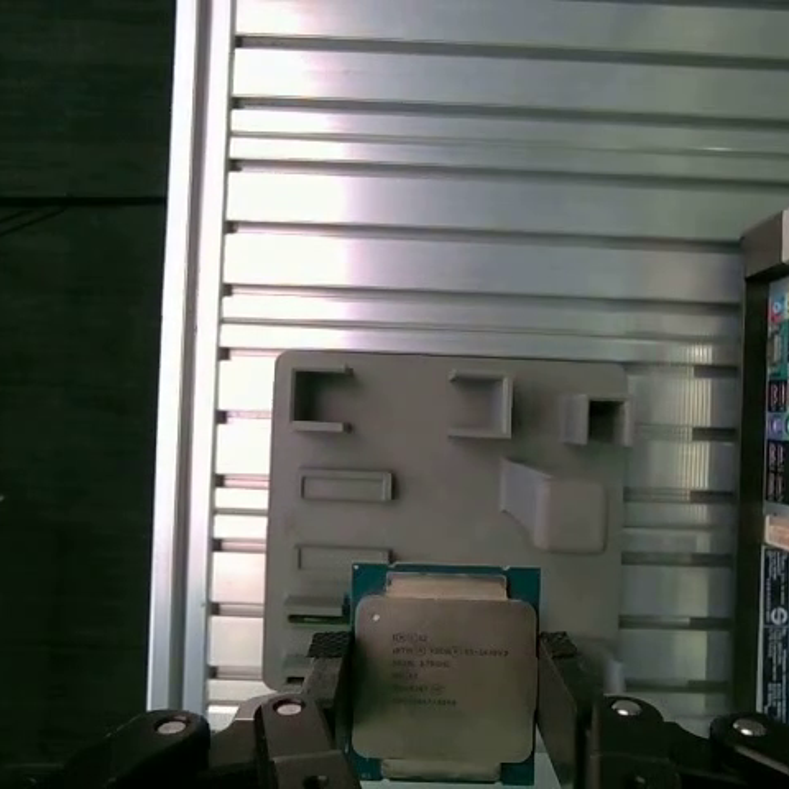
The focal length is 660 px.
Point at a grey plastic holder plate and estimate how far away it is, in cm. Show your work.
Position in the image: (411, 459)
Opposite edges: (270, 517), (620, 532)
Apparent size = √((620 - 270)² + (532 - 517)²) = 350 px
True size ≈ 21.5 cm
Depth = focal length · true size / apparent size = 660 · 21.5 / 350 = 40.5 cm
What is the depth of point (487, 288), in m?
0.411
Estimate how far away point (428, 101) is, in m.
0.413
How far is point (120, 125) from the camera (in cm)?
124.7
